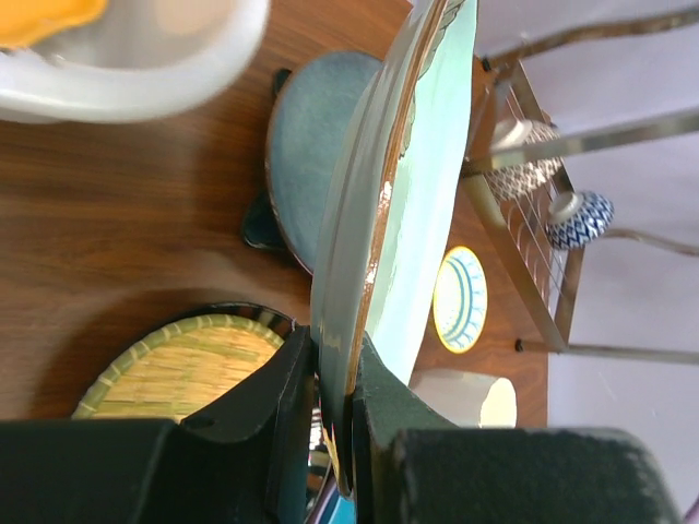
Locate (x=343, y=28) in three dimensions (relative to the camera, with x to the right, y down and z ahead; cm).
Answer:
(-1.4, -24.6, 43.9)

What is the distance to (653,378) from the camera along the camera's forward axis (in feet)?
2.50

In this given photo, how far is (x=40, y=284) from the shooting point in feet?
0.83

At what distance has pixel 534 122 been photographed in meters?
0.53

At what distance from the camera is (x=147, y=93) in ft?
0.51

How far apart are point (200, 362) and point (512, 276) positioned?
1.480 feet

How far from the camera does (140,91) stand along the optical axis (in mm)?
153

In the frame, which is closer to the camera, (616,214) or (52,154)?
(52,154)

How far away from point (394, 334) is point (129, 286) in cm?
19.5

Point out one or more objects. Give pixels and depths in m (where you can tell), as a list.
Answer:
- orange plate (38, 15)
- grey-blue plate (311, 137): 0.353 m
- pale green floral plate (406, 186): 0.179 m
- white plastic bin (142, 82): 0.153 m
- small yellow-rimmed bowl (461, 300): 0.546 m
- white mug (468, 399): 0.435 m

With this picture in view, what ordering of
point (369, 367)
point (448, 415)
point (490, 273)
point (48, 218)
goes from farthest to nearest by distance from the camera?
point (490, 273), point (448, 415), point (48, 218), point (369, 367)

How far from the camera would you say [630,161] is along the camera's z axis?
0.82 metres

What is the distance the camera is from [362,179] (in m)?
0.11

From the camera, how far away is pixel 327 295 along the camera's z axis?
0.377 ft

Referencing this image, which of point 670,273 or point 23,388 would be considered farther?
point 670,273

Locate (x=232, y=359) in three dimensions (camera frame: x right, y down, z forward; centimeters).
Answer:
(-9.0, 6.8, 30.6)

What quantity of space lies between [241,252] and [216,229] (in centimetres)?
2.8

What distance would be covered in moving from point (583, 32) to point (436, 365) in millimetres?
481
